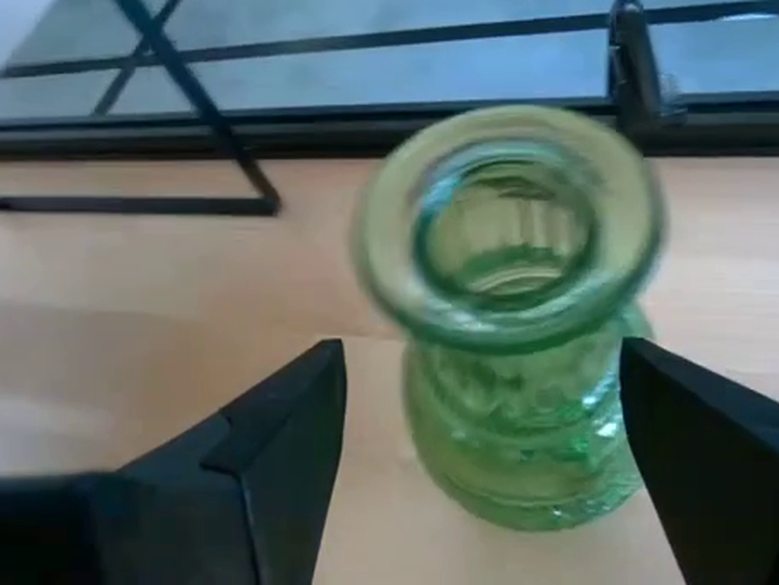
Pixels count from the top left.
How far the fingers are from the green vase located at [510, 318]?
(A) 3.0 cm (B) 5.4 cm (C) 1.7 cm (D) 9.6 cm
(A) 3.0 cm
